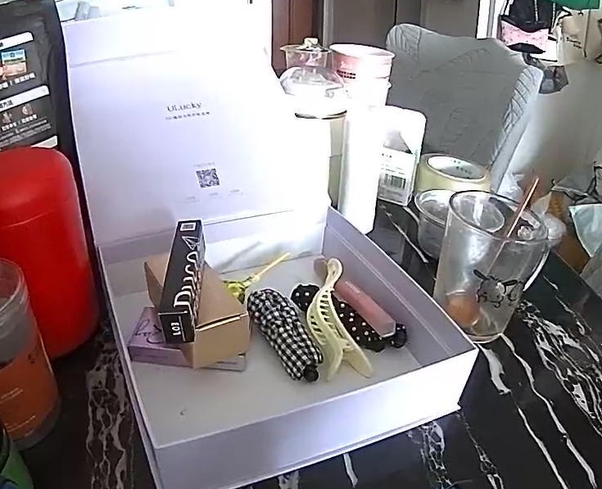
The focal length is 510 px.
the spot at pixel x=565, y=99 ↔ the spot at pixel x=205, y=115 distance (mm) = 2228
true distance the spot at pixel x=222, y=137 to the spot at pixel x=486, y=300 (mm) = 286
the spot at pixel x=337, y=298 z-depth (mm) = 422
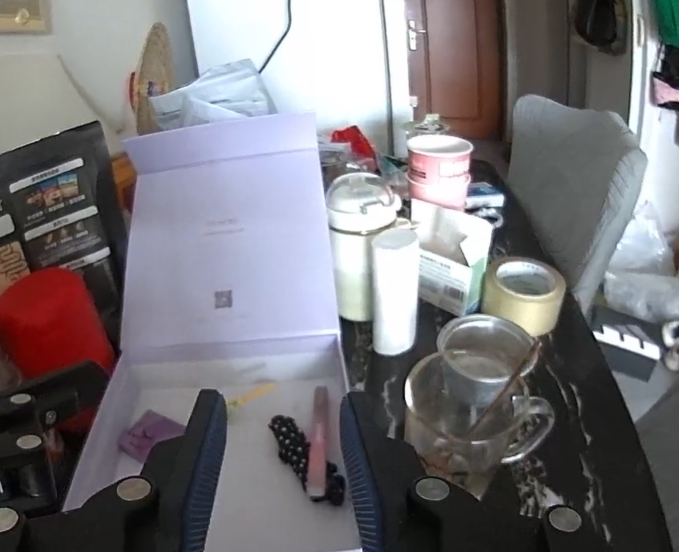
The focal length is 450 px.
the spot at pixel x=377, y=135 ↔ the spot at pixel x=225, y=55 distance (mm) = 417
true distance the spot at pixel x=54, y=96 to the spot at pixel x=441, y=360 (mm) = 673
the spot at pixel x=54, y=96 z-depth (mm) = 566
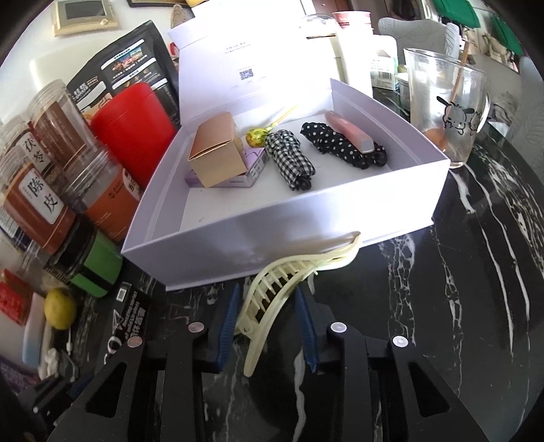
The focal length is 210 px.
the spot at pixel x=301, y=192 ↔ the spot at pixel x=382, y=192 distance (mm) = 87
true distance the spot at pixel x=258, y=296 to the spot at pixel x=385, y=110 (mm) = 178
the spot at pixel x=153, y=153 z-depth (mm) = 227
